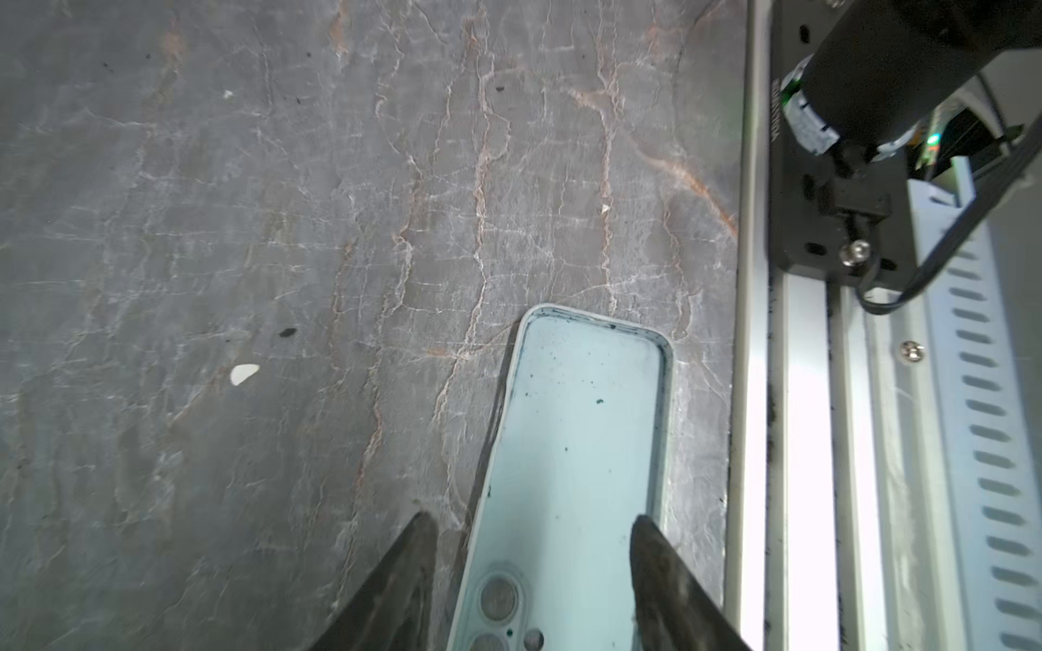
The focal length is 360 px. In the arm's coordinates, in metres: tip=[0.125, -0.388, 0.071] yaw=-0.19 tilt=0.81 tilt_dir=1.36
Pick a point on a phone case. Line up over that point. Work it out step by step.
Phone case: at (581, 429)
Going straight down, the gripper lands at: (527, 504)
Offset right in the picture ≈ 0.024 m
Offset up in the picture ≈ 0.028 m
Picture right, in the arm's axes = (cos(yaw), sin(yaw)) = (cos(-0.19), sin(-0.19)) = (0.982, -0.189)
Picture up, in the arm's axes = (-sin(yaw), cos(yaw)) = (0.189, 0.982)
Move = offset right × picture right + offset up × picture up = 0.024 × (0.982, -0.189) + 0.028 × (0.189, 0.982) = (0.029, 0.023) m
Goal = tip + move = (0.125, -0.388) + (0.029, 0.023) = (0.154, -0.365) m
Distance to move = √(0.029² + 0.023²) = 0.037 m
Lined up already (within 0.02 m)? 0.037 ≥ 0.02, so no
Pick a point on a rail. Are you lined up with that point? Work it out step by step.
Rail: at (801, 395)
Going straight down, the gripper lands at: (527, 504)
Offset right in the picture ≈ 0.129 m
Offset up in the picture ≈ 0.042 m
Picture right, in the arm's axes = (cos(yaw), sin(yaw)) = (cos(-0.19), sin(-0.19)) = (0.982, -0.189)
Picture up, in the arm's axes = (-sin(yaw), cos(yaw)) = (0.189, 0.982)
Move = offset right × picture right + offset up × picture up = 0.129 × (0.982, -0.189) + 0.042 × (0.189, 0.982) = (0.135, 0.017) m
Goal = tip + move = (0.125, -0.388) + (0.135, 0.017) = (0.260, -0.371) m
Distance to move = √(0.135² + 0.017²) = 0.136 m
Lined up (within 0.02 m)? 0.136 ≥ 0.02, so no
